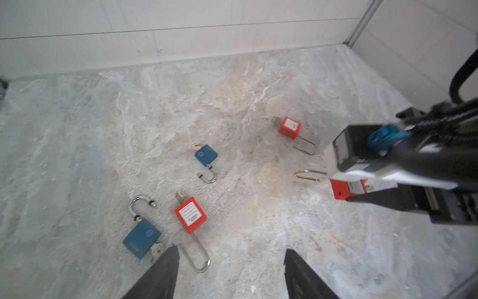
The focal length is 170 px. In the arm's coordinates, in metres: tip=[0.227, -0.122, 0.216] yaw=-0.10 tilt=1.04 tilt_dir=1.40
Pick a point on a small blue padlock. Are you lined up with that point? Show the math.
Small blue padlock: at (145, 234)
Going straight down, the gripper lands at: (214, 267)
Error right in the picture ≈ -0.115 m
Error up in the picture ≈ 0.045 m
Picture right, in the arm's axes = (cos(yaw), sin(yaw)) = (cos(-0.10), sin(-0.10)) = (0.995, -0.100)
Picture up, in the arm's axes = (-sin(yaw), cos(yaw)) = (0.100, 0.995)
Move = error right · picture right + error up · picture up = -0.115 · (0.995, -0.100) + 0.045 · (0.100, 0.995) = (-0.110, 0.056) m
Target = tip + move = (0.227, -0.122) + (-0.110, 0.056) = (0.117, -0.066) m
Distance to move = √((-0.110)² + 0.056²) = 0.123 m
Lined up (within 0.02 m)? 0.123 ≥ 0.02, so no
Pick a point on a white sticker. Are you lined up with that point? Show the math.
White sticker: at (190, 213)
Going straight down, the gripper lands at: (214, 267)
Error right in the picture ≈ -0.047 m
Error up in the picture ≈ 0.076 m
Picture right, in the arm's axes = (cos(yaw), sin(yaw)) = (cos(-0.10), sin(-0.10)) = (0.995, -0.100)
Picture up, in the arm's axes = (-sin(yaw), cos(yaw)) = (0.100, 0.995)
Move = error right · picture right + error up · picture up = -0.047 · (0.995, -0.100) + 0.076 · (0.100, 0.995) = (-0.039, 0.080) m
Target = tip + move = (0.227, -0.122) + (-0.039, 0.080) = (0.188, -0.042) m
Distance to move = √((-0.039)² + 0.080²) = 0.089 m
Lined up (within 0.02 m)? 0.089 ≥ 0.02, so no
